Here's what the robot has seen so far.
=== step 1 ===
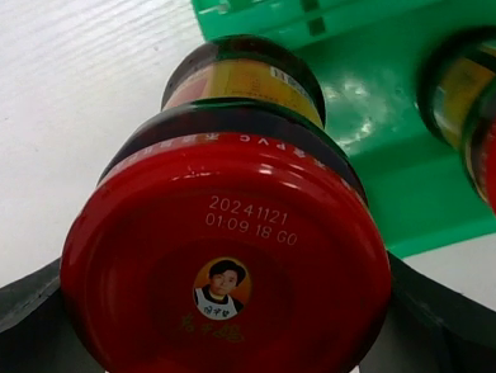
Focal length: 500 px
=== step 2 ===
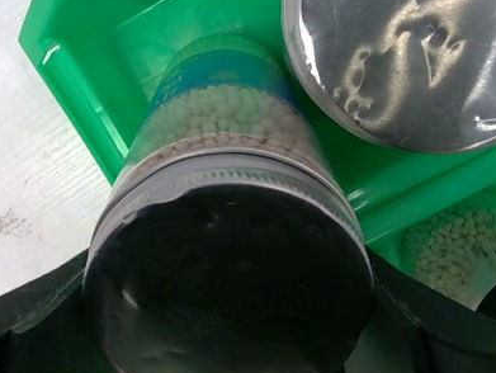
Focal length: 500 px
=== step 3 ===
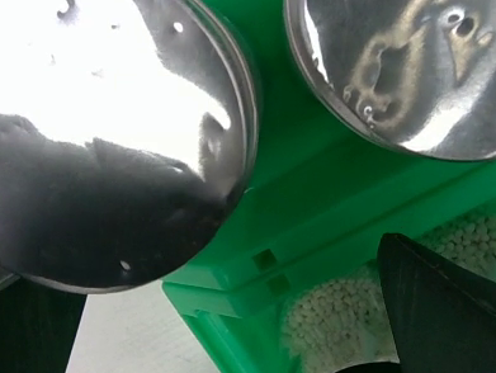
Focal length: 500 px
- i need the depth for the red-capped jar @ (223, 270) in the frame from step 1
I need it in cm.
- It's 9.2 cm away.
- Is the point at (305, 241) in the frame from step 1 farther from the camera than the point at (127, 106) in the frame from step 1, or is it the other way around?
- I think the point at (127, 106) in the frame from step 1.
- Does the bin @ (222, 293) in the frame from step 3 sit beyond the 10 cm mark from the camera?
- Yes.
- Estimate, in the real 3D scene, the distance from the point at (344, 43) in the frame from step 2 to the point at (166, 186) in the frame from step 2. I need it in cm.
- Just about 4.1 cm.
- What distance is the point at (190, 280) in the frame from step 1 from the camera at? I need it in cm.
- Roughly 9.4 cm from the viewpoint.
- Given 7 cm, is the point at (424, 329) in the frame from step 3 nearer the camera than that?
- No.
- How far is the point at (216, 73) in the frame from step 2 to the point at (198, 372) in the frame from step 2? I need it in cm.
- I'd say 9.1 cm.
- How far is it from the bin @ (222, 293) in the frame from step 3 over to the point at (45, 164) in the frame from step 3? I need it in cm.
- Straight line: 9.9 cm.
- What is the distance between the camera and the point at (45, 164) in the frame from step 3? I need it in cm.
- It's roughly 8.0 cm from the lens.
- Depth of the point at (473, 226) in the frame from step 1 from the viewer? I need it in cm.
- Roughly 23.5 cm.
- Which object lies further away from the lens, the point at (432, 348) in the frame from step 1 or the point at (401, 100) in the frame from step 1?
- The point at (401, 100) in the frame from step 1 is further away.
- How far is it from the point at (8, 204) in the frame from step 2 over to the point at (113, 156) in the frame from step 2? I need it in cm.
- About 8.8 cm, straight-line.
